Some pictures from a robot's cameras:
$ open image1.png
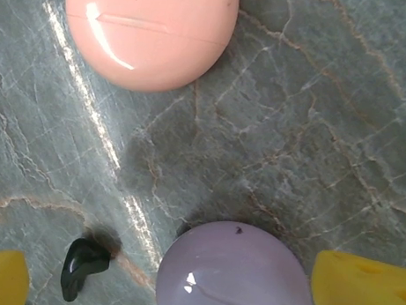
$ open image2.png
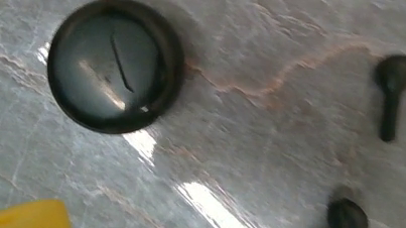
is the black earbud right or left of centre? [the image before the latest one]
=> left
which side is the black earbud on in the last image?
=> right
